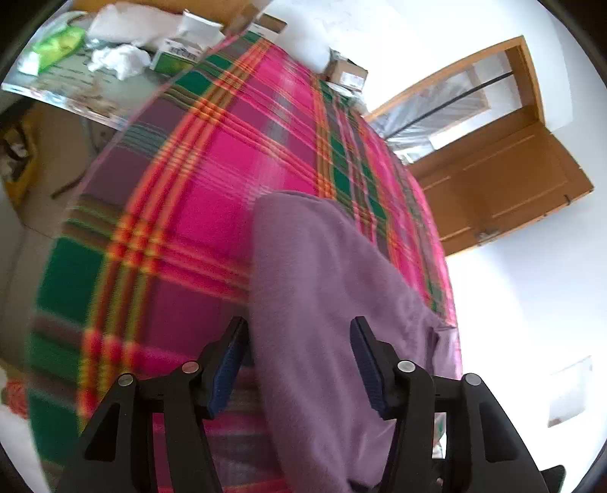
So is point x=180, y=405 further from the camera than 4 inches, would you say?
no
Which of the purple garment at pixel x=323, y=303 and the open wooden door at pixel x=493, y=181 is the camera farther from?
The open wooden door lies farther out.
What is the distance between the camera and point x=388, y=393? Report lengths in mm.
72 millimetres or so.
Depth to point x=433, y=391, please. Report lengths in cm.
It's about 6.4 centimetres away.
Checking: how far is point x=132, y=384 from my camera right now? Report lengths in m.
Its depth is about 0.061 metres.
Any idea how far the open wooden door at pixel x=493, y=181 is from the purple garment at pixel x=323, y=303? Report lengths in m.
1.902 metres
